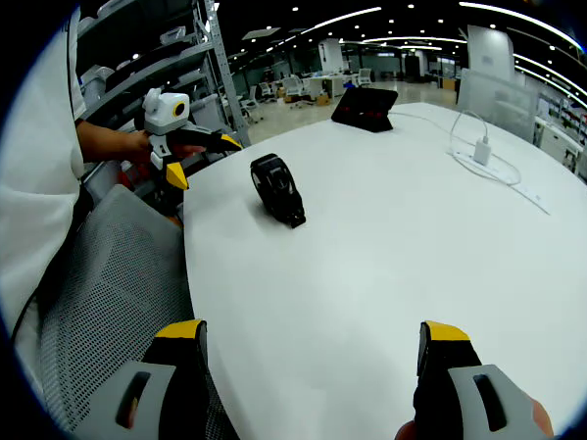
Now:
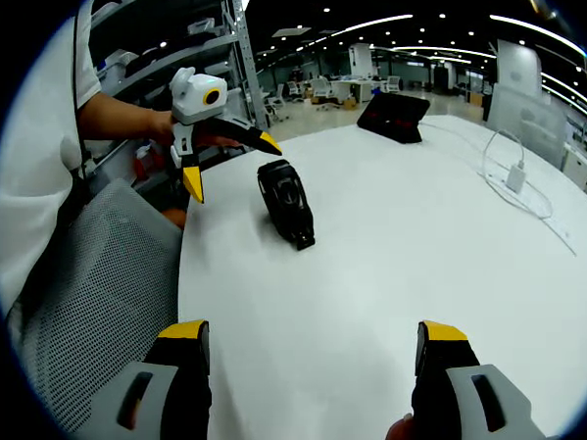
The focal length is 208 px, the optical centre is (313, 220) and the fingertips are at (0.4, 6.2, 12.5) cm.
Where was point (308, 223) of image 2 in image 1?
[298, 205]
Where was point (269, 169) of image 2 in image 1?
[261, 162]
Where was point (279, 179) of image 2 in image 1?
[271, 169]
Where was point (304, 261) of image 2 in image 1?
[297, 243]
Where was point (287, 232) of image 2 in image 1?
[281, 214]
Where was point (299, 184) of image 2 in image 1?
[288, 172]
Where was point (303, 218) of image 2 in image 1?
[293, 201]
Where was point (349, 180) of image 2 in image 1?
[329, 168]
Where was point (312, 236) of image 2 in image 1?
[303, 215]
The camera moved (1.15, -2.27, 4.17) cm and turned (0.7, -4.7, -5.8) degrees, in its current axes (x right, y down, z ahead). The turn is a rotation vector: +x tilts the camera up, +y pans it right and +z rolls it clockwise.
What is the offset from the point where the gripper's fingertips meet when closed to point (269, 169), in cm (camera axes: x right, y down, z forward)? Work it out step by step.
Same point in image 1: (261, 162)
Lens distortion: too large to triangulate
Depth by eye ≈ 25.1 cm
Right of the camera ≈ -5.5 cm
Down from the camera ≈ -6.5 cm
From the fingertips = (right, down, depth) − fingertips = (-5.5, -6.5, 25.1) − (0.4, 6.2, 12.5) = (-5.9, -12.7, 12.6) cm
If I closed now, would that point be between the fingertips? no
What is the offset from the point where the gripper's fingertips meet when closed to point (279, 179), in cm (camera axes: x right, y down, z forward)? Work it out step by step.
Same point in image 1: (271, 169)
Lens distortion: too large to triangulate
Depth by eye ≈ 24.0 cm
Right of the camera = (x − centre x) × depth / focal length = (279 − 313) × 24.0 / 208 = -3.9 cm
Down from the camera = (y − centre y) × depth / focal length = (179 − 220) × 24.0 / 208 = -4.7 cm
From the fingertips = (right, down, depth) − fingertips = (-3.9, -4.7, 24.0) − (0.4, 6.2, 12.5) = (-4.3, -10.9, 11.5) cm
If I closed now, would that point be between the fingertips? no
